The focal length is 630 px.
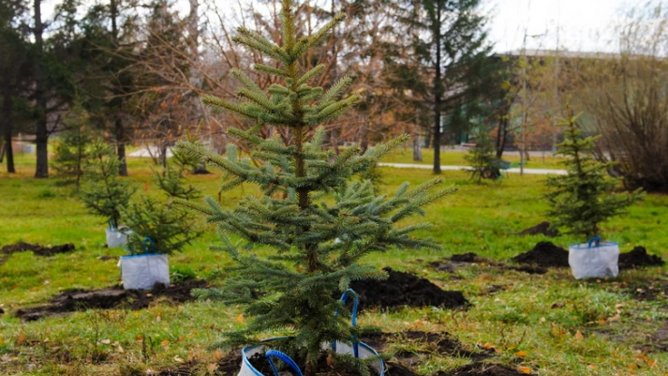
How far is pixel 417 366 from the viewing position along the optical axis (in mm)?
4468

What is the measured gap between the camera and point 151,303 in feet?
22.7

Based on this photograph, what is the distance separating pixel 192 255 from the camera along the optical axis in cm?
1041

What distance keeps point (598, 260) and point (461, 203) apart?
9.46 metres

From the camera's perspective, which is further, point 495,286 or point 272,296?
point 495,286

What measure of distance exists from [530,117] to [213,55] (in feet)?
58.3

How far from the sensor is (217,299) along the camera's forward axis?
326cm

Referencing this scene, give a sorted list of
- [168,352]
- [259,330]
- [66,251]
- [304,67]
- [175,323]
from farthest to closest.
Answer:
[304,67] > [66,251] > [175,323] > [168,352] > [259,330]

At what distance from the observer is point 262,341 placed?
3215mm

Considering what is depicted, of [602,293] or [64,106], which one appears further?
[64,106]

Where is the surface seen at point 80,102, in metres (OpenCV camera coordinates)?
(-8.15, -2.73, 20.11)

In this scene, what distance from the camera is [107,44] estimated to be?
2421 centimetres

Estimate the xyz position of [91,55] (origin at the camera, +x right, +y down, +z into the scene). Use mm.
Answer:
(-9641, -5243, 24960)

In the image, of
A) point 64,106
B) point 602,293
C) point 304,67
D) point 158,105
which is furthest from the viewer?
point 64,106

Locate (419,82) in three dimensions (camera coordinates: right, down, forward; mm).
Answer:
(3560, -4382, 26602)

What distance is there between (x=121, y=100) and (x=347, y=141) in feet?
43.1

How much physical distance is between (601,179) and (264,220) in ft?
22.0

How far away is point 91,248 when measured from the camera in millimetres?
11193

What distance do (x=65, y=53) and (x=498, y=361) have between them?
80.1ft

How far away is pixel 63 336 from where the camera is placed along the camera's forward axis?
211 inches

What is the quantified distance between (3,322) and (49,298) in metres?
1.33

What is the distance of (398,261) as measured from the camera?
10042 mm

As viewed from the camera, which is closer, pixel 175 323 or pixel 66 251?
pixel 175 323
